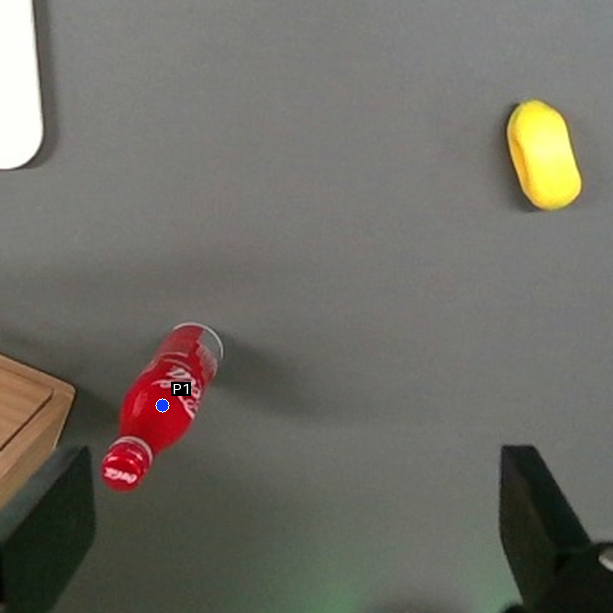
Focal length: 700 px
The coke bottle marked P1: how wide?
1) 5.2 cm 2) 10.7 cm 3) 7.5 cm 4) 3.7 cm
1
